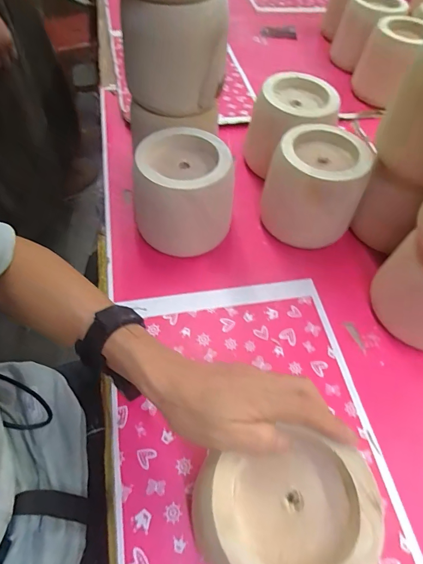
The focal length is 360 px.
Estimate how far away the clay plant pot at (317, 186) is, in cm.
53.0
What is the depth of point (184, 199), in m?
0.441
